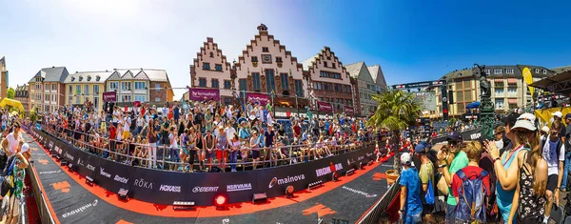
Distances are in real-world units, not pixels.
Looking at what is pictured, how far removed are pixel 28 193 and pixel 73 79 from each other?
76281 millimetres

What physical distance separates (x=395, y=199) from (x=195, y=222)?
19.8 feet

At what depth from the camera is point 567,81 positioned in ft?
55.6

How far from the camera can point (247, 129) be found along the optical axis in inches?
509

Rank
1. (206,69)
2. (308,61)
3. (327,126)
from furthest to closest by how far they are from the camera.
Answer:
(308,61)
(206,69)
(327,126)

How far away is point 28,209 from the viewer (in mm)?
7918

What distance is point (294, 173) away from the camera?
1152 centimetres

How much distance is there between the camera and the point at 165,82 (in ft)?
201

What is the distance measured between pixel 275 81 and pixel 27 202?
34735 millimetres

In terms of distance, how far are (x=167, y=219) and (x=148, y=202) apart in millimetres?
1724

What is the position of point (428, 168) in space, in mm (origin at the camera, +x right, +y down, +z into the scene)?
(2622, 1028, 4879)

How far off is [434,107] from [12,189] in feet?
185

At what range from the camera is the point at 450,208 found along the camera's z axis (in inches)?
165

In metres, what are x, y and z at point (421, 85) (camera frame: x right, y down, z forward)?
(20.40, -4.01, 40.09)

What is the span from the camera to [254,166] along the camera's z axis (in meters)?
10.9

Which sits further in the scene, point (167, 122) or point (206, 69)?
point (206, 69)

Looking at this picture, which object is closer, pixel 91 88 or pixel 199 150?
pixel 199 150

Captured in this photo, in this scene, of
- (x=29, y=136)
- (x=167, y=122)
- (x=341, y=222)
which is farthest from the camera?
(x=29, y=136)

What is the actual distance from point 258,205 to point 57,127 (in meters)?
19.9

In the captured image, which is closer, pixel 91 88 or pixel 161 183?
pixel 161 183

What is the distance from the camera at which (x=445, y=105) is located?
1257 inches

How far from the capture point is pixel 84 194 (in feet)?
35.1

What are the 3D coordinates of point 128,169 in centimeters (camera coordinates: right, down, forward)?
(-630, 230, 1073)
